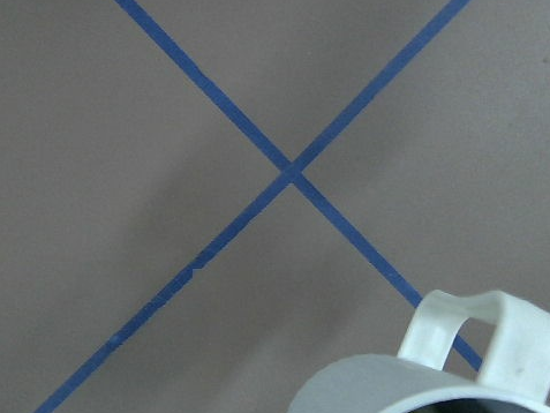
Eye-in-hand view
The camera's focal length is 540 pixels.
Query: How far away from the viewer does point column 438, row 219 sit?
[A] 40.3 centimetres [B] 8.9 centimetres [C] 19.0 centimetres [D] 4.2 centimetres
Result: [A] 40.3 centimetres
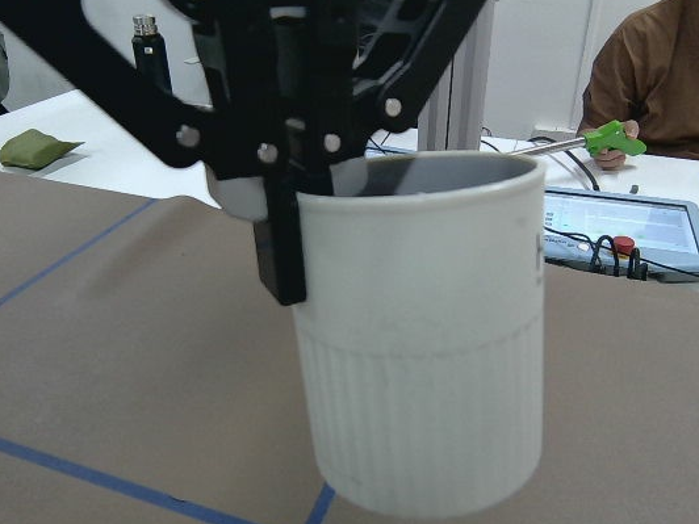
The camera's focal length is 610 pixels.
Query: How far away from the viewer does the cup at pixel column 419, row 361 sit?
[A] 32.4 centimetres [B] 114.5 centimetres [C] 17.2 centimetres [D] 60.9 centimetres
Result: [C] 17.2 centimetres
